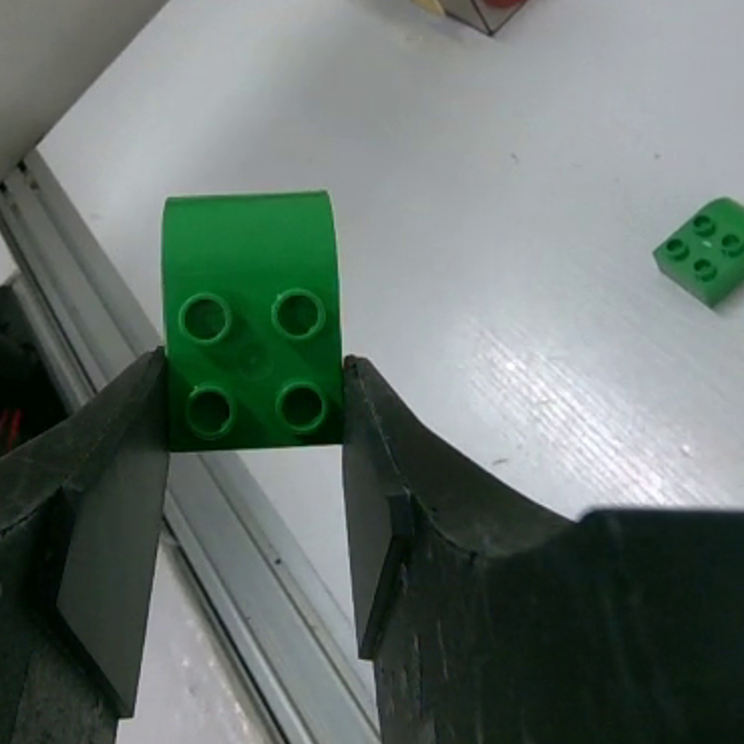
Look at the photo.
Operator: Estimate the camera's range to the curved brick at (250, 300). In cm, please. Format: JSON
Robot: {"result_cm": 14.2}
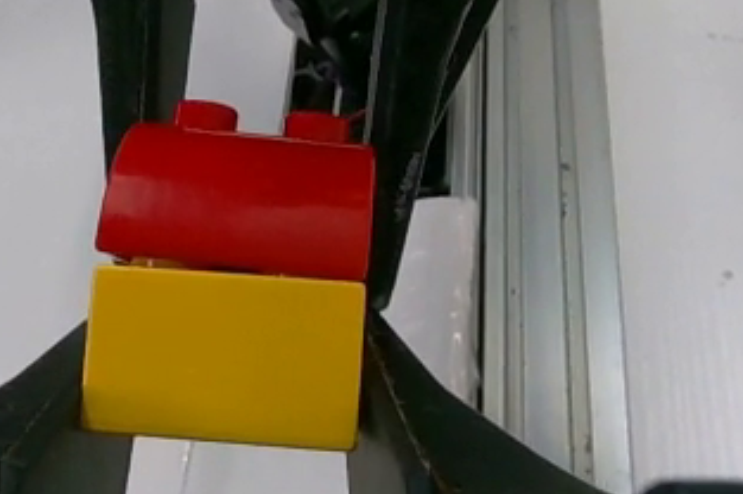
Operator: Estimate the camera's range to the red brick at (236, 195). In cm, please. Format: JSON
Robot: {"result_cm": 11.7}
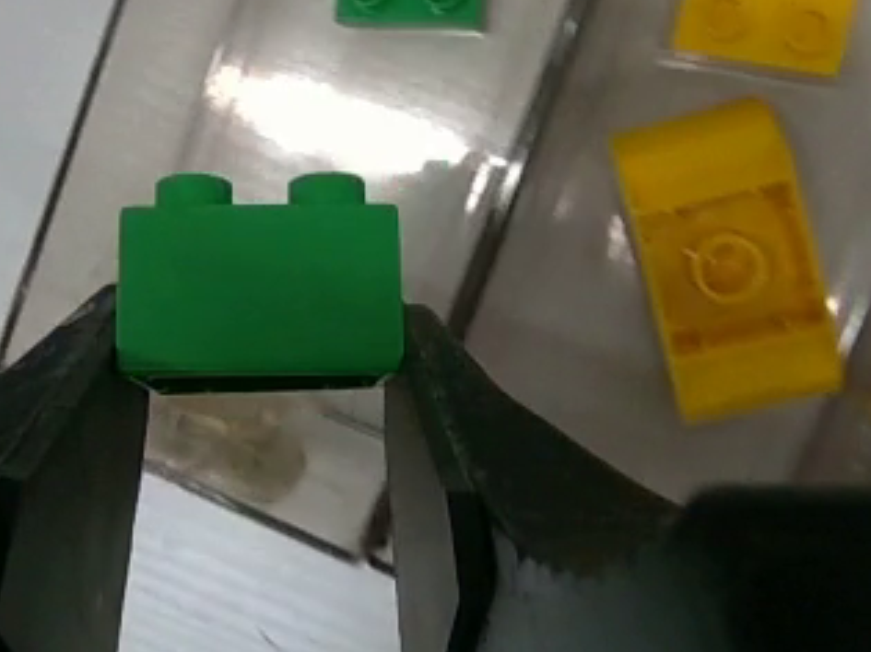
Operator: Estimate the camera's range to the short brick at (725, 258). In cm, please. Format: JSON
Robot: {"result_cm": 21.3}
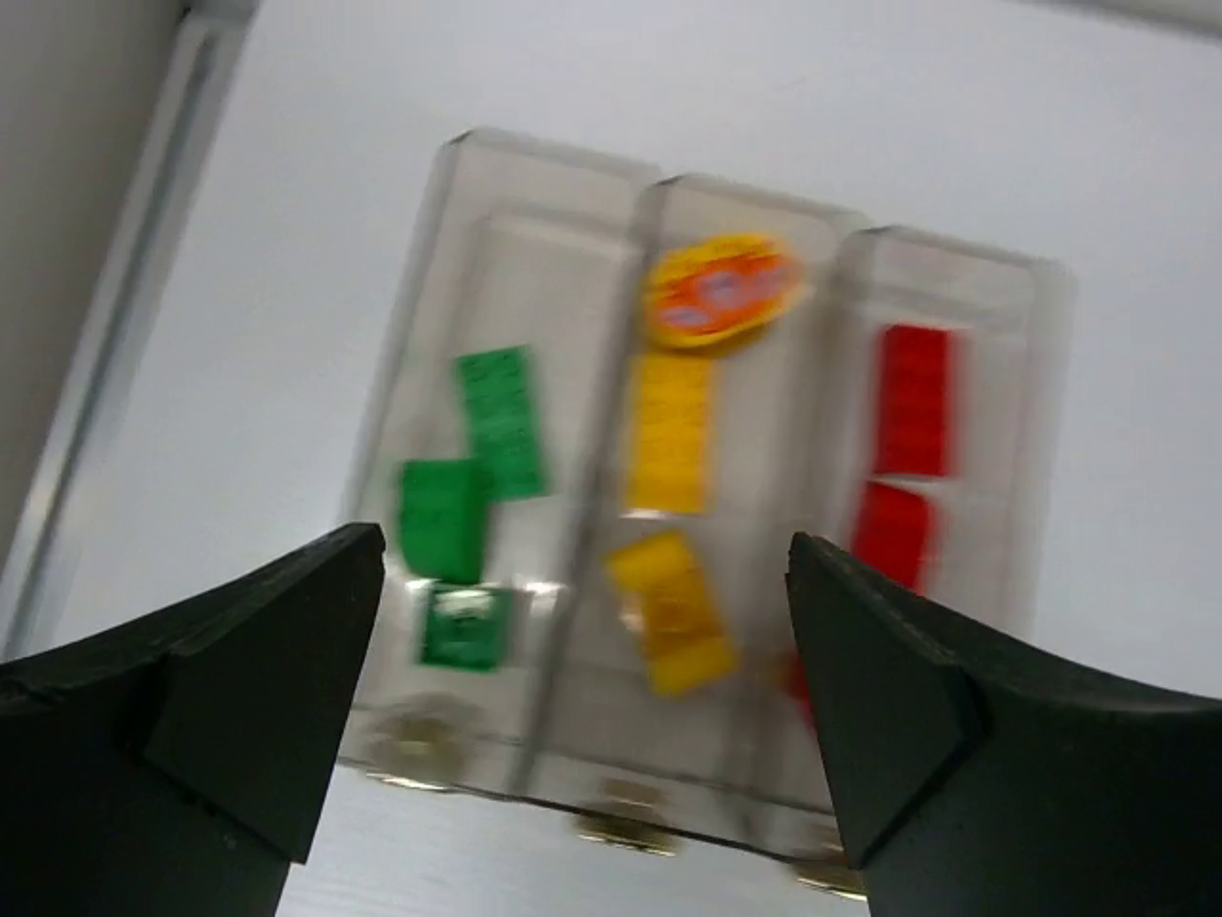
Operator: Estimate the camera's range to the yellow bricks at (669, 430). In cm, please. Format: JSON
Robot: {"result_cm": 30.5}
